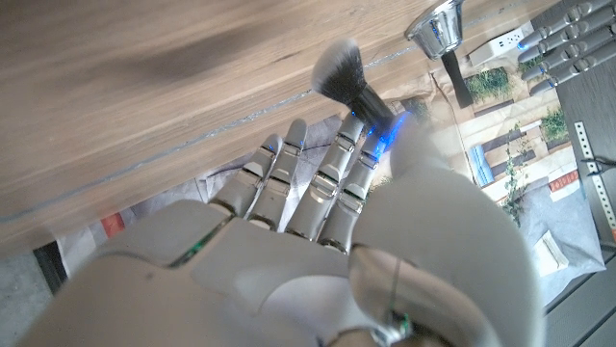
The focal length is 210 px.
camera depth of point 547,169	0.777 m
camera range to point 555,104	0.800 m
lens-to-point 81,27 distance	0.108 m
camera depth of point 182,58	0.158 m
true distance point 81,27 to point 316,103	0.355 m
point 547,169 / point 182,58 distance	1.136 m
